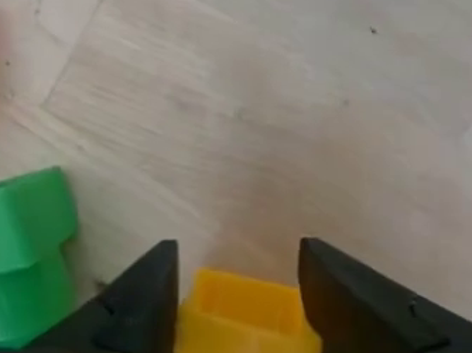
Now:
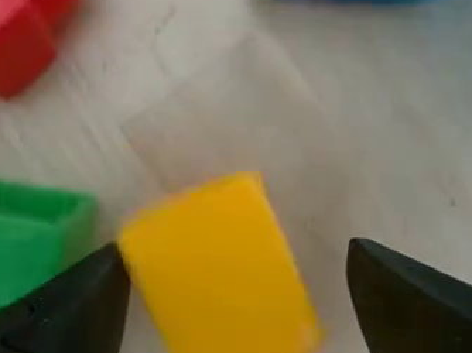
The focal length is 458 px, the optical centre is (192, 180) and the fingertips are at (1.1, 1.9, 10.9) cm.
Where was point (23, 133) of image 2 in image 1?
out of view
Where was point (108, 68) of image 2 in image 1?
[10, 63]
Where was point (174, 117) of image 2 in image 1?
[81, 78]
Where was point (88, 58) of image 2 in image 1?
out of view
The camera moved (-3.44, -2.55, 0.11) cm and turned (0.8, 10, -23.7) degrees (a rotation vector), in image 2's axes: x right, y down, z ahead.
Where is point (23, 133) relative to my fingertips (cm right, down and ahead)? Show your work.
Match in image 1: out of view, so can't triangulate
Depth by eye ≈ 12.3 cm
Right of the camera = (x − centre x) × depth ÷ focal length = (23 − 192) × 12.3 ÷ 458 = -4.5 cm
Down from the camera = (y − centre y) × depth ÷ focal length = (133 − 180) × 12.3 ÷ 458 = -1.3 cm
From the fingertips = (right, down, depth) − fingertips = (-4.5, -1.3, 12.3) − (1.1, 1.9, 10.9) = (-5.6, -3.2, 1.4) cm
Between the fingers? no
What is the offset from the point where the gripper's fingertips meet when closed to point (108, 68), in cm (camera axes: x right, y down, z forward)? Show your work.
Match in image 1: (10, 63)
Lens distortion: small
Without the rotation = (10, 63) rotated by (-0.8, -10, 23.7) degrees = (-18, -24)
Shift in x = -18 − 108 = -126 px
Pixels from centre = -18 − 192 = -210 px
Depth = (focal length × move right − pixels from centre × move ahead) ÷ shift = (458 × (-3.44) − (-210) × 0.11) ÷ (-126) = (-1575.52 − (-23.1)) ÷ (-126) = -1552.42 ÷ (-126) = 12.3 cm
Right of the camera = (x − centre x) × depth ÷ focal length = (108 − 192) × 12.3 ÷ 458 = -2.3 cm
Down from the camera = (y − centre y) × depth ÷ focal length = (68 − 180) × 12.3 ÷ 458 = -3.0 cm
From the fingertips = (right, down, depth) − fingertips = (-2.3, -3.0, 12.3) − (1.1, 1.9, 10.9) = (-3.4, -4.9, 1.4) cm
Between the fingers? no
